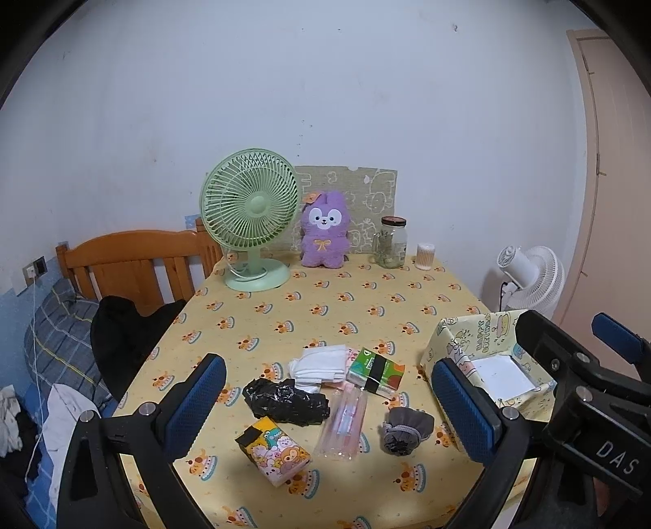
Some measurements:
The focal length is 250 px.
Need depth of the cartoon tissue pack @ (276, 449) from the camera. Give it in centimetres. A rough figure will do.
Roughly 22 cm.
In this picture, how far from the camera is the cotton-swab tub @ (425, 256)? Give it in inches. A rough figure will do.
Around 27 in.
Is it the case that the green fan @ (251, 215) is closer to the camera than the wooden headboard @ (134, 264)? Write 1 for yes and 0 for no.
1
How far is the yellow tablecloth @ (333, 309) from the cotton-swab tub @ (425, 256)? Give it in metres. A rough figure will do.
My estimate is 0.35 m.
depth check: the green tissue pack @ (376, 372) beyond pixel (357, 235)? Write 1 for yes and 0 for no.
0
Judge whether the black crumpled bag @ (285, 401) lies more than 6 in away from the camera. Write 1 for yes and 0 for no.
1
